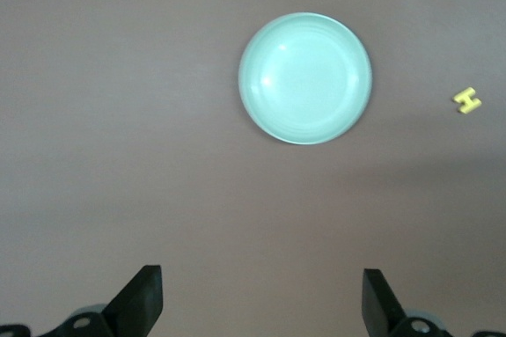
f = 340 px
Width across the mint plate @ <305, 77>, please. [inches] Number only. 8.2
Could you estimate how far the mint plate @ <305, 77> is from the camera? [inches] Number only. 21.6
